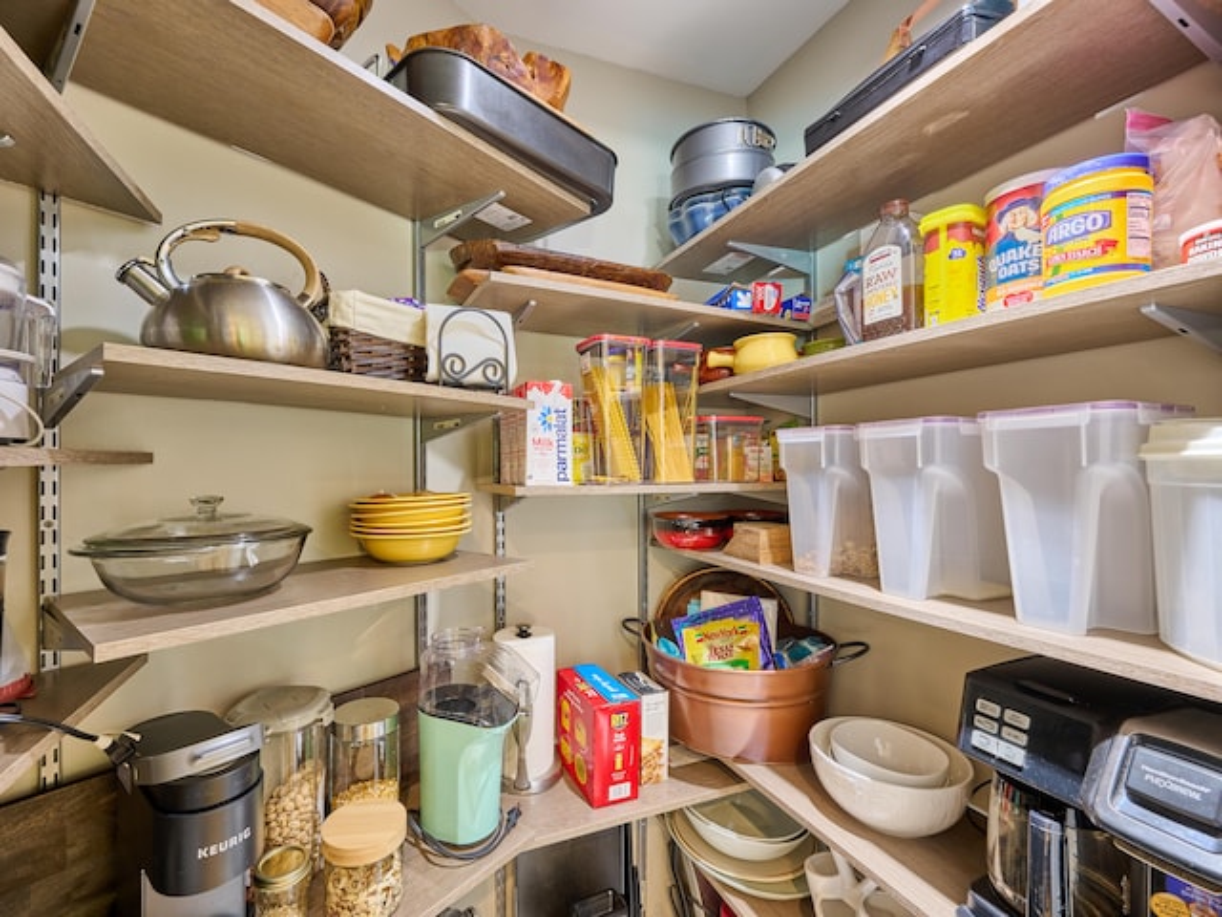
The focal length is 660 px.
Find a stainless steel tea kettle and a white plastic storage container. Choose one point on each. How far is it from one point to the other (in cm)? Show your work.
Stainless steel tea kettle: pixel (228, 302), depth ≈ 70.7 cm
White plastic storage container: pixel (1188, 533), depth ≈ 57.8 cm
Difference across the image ≈ 94.9 cm
Depth difference = 70.7 - 57.8 = 12.9 cm
Total distance = sqrt(difference across the image^2 + depth difference^2) = sqrt(94.9^2 + 12.9^2) = 95.8 cm
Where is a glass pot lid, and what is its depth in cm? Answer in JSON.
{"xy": [193, 532], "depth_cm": 72.8}
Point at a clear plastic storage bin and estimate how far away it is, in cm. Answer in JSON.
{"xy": [1077, 512], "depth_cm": 67.1}
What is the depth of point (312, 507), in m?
1.017
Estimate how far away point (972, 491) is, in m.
0.834
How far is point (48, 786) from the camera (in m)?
0.783
